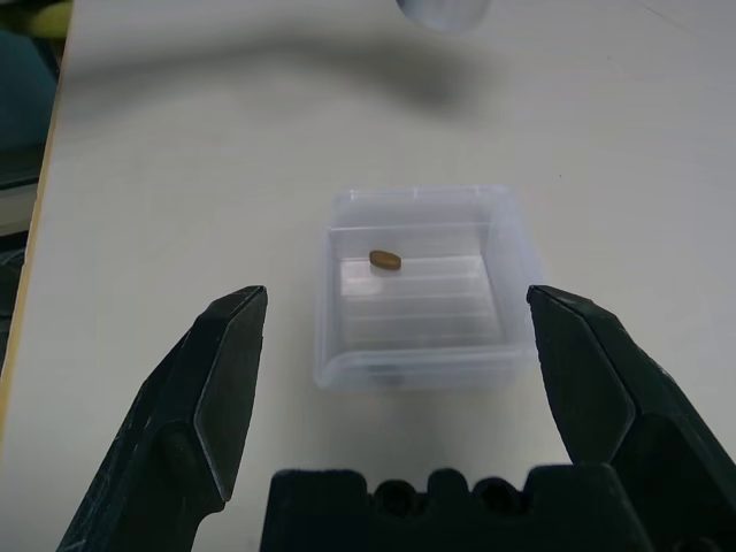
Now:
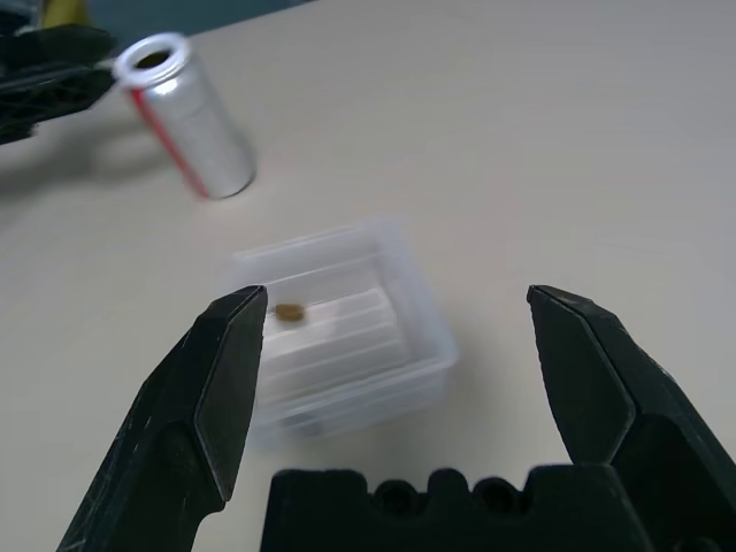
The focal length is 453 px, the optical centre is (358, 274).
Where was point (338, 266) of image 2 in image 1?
[441, 225]
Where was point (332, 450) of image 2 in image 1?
[407, 402]
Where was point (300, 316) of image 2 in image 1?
[397, 266]
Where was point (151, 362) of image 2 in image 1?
[247, 277]
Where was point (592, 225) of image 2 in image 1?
[718, 242]
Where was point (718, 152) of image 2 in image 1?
out of view
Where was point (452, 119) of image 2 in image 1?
[584, 92]
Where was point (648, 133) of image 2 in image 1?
out of view
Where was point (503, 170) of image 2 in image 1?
[630, 161]
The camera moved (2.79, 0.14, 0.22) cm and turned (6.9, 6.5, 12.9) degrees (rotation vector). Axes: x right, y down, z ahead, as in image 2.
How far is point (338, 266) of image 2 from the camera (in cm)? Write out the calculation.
Match in image 1: (441, 225)
Lens distortion: small
With the camera's turn undone = (441, 225) rotated by (-6.9, -6.5, -12.9) degrees = (382, 268)
Parallax in x = 382 - 338 = 44 px
Pixels from centre = 382 - 358 = 24 px
Depth = (focal length * move right - pixels from centre * move ahead) / parallax = (453 * 2.79 - 24 * 0.22) / 44 = (1263.87 - 5.28) / 44 = 1258.59 / 44 = 28.6 cm
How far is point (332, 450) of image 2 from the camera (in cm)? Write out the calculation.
Match in image 1: (407, 402)
Lens distortion: small
With the camera's turn undone = (407, 402) rotated by (-6.9, -6.5, -12.9) degrees = (391, 452)
Parallax in x = 391 - 332 = 59 px
Pixels from centre = 391 - 358 = 33 px
Depth = (focal length * move right - pixels from centre * move ahead) / parallax = (453 * 2.79 - 33 * 0.22) / 59 = (1263.87 - 7.26) / 59 = 1256.61 / 59 = 21.3 cm
